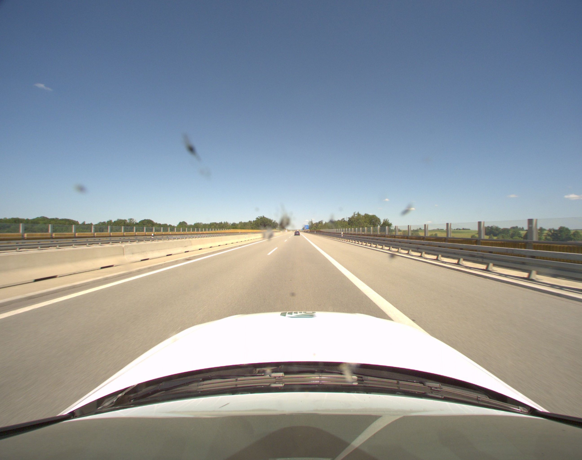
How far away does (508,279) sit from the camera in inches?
238

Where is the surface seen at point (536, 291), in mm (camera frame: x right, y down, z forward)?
(5615, 1453, 5075)

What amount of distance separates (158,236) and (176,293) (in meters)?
34.8

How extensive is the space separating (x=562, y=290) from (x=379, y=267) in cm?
467

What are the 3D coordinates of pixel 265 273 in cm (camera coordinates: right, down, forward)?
(-104, 158, 772)

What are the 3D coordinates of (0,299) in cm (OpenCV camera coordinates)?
(-641, 152, 474)

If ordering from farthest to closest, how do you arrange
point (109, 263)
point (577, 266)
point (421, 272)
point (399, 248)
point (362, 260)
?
point (399, 248) > point (362, 260) > point (109, 263) > point (421, 272) > point (577, 266)

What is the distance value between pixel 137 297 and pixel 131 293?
730 millimetres

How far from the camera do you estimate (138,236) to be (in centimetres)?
3027

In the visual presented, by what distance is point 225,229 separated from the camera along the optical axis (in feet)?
222

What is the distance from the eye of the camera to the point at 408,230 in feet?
50.4

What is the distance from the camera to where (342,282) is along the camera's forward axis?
6277 mm

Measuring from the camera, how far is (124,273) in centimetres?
784

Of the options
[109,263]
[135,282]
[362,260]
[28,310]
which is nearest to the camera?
[28,310]

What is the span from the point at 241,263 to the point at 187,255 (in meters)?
4.73

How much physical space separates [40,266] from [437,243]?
48.2 feet

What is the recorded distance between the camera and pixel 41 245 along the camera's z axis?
17688 millimetres

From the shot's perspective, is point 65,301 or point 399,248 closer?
point 65,301

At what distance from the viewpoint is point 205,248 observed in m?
17.1

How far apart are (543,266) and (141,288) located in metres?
10.6

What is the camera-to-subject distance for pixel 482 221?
9262mm

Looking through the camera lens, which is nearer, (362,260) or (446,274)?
(446,274)

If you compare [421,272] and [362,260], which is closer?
[421,272]
